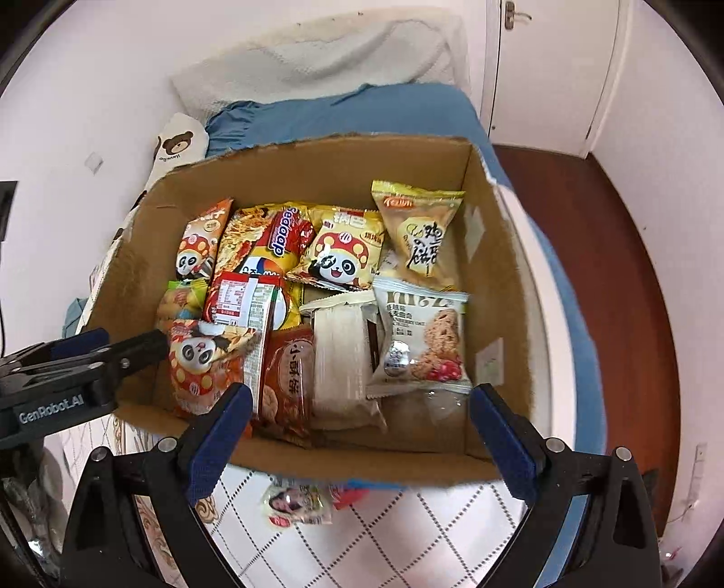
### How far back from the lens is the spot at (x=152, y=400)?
~23.1 centimeters

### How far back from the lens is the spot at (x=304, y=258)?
~25.4 centimeters

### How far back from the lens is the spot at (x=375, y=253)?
~25.1 centimeters

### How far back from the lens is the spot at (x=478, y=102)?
~91.0 centimeters

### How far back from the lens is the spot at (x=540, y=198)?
~102.5 centimeters

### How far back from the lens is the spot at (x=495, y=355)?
~16.6 centimeters

